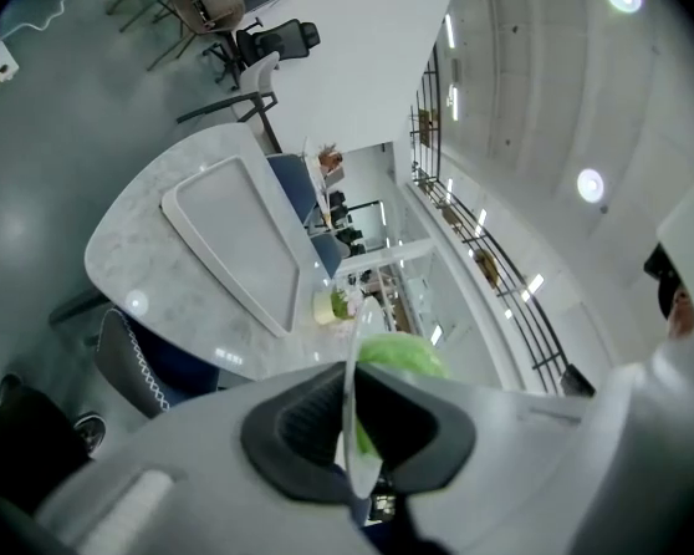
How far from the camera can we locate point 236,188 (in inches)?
14.39

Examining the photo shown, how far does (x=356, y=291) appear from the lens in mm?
743

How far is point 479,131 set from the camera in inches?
169.47

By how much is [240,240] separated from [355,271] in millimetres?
3386

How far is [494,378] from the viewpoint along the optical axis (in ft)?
6.986

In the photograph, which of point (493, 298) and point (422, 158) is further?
point (422, 158)

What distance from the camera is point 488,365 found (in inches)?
91.58

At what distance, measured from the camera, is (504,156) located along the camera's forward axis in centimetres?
383.1

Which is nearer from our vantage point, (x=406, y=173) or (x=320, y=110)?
(x=320, y=110)

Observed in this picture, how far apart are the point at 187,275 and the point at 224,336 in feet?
0.386

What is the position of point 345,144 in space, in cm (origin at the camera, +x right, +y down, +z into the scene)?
(-2.5, -212.1, 262.5)

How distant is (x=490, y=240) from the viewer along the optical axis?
342.9cm

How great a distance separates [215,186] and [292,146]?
2.951 meters

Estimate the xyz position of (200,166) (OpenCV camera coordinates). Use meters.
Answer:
(-0.279, -0.211, 0.271)

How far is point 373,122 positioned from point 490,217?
172.43 inches

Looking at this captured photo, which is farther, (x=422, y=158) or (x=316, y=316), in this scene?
(x=422, y=158)

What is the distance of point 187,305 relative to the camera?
22.0cm
